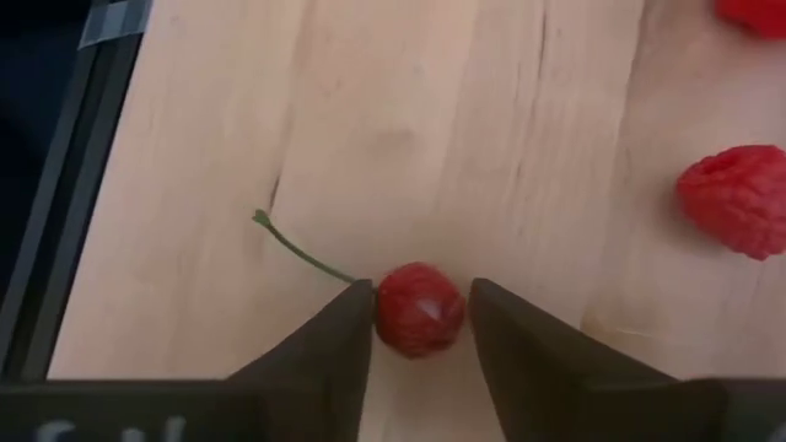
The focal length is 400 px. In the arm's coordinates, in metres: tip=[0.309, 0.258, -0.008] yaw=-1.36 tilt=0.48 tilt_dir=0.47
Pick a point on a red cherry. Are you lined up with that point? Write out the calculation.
Red cherry: pixel (420, 311)
Where the gripper would land: (429, 291)
Error right in the image ≈ -0.002 m
Error up in the image ≈ -0.004 m
Image right, in the arm's axes = (cos(yaw), sin(yaw)) = (cos(-1.36), sin(-1.36)) = (0.209, -0.978)
Image up, in the arm's axes = (-sin(yaw), cos(yaw)) = (0.978, 0.209)
Move = error right * image right + error up * image up = -0.002 * (0.209, -0.978) + (-0.004) * (0.978, 0.209) = (-0.004, 0.001) m
Goal = tip + move = (0.309, 0.258) + (-0.004, 0.001) = (0.305, 0.259) m
Distance to move = sqrt((-0.004)^2 + 0.001^2) = 0.004 m
Lined up (within 0.02 m)? 0.004 < 0.02, so yes
